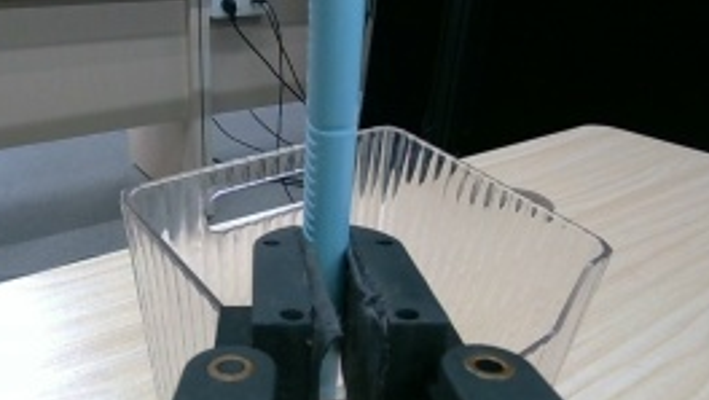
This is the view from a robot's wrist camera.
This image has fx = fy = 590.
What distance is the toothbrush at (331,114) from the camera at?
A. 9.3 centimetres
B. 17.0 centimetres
A. 9.3 centimetres
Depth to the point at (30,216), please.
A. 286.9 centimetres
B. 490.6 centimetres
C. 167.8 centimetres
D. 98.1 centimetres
C. 167.8 centimetres
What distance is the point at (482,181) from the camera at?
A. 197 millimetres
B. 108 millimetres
A. 197 millimetres
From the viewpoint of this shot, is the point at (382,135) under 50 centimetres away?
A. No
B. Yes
B. Yes
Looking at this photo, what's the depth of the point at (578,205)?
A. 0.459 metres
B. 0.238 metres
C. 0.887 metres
A. 0.459 metres
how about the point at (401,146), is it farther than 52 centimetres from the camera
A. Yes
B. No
B. No
